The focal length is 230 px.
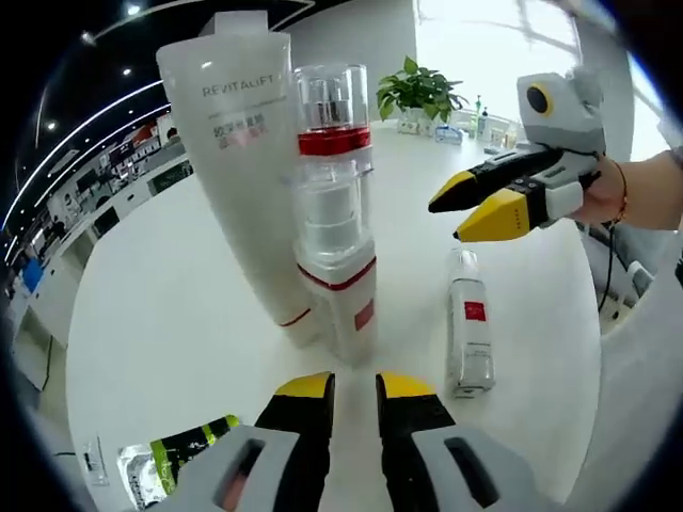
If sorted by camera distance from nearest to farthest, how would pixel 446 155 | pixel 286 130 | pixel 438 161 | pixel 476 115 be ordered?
pixel 286 130 → pixel 438 161 → pixel 446 155 → pixel 476 115

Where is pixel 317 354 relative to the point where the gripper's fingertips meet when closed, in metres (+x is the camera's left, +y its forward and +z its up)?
(0.021, 0.026, -0.010)

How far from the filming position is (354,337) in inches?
4.51

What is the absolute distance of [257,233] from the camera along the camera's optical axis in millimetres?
90

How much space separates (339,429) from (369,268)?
9.9 cm

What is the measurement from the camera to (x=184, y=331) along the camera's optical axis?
0.163 m

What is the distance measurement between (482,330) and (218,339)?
0.653 ft

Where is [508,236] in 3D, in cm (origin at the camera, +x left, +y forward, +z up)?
(-9.5, 11.1, 2.0)

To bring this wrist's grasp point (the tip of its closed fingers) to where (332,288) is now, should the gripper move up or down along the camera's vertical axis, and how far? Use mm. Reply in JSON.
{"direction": "up", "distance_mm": 43}

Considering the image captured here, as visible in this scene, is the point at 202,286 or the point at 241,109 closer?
the point at 241,109

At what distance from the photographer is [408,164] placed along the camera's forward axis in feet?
1.494

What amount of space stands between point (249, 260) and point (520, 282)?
0.779ft

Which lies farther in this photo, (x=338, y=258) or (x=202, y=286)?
(x=202, y=286)

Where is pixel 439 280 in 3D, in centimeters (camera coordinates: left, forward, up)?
(-8.0, 19.5, -1.0)

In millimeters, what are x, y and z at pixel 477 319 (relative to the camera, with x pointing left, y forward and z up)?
(-82, 128, -32)

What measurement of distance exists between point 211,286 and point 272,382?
0.433 ft

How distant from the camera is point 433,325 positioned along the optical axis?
0.161 m

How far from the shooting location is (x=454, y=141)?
27.02 inches

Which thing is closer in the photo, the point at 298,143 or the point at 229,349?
the point at 298,143

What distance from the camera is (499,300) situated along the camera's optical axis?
171 millimetres

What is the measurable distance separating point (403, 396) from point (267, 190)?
0.326 ft

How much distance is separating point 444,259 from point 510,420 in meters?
0.163

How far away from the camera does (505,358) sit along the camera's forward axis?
13.1 cm

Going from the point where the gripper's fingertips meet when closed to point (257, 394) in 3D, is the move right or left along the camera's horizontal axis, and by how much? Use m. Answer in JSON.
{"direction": "left", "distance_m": 0.061}

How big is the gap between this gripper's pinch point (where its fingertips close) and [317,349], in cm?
3.7

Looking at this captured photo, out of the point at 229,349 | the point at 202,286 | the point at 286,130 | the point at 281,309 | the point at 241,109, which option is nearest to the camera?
the point at 241,109

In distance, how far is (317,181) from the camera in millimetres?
67
